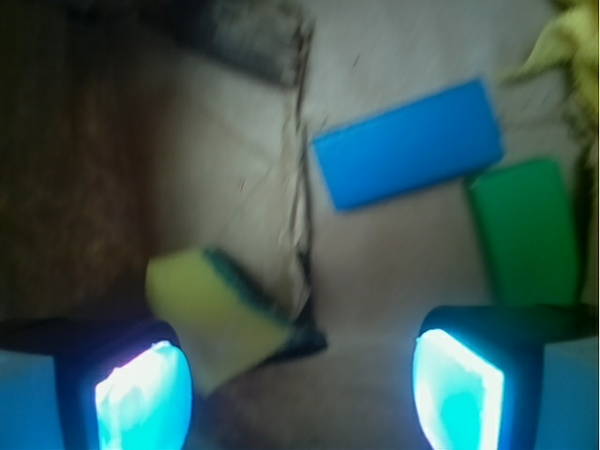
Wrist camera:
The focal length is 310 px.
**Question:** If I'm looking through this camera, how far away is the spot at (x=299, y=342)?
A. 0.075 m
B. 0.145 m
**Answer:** B

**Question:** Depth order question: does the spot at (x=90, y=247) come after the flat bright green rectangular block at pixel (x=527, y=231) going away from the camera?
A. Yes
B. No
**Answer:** A

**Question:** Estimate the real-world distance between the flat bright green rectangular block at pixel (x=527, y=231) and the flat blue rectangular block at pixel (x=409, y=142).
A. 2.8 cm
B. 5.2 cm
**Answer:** B

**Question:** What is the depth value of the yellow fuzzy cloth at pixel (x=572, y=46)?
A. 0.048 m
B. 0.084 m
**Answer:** B

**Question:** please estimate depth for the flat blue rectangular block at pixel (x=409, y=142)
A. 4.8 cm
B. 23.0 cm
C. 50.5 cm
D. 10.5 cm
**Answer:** D

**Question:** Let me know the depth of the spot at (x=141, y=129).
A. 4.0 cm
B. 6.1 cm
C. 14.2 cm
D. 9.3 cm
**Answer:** C

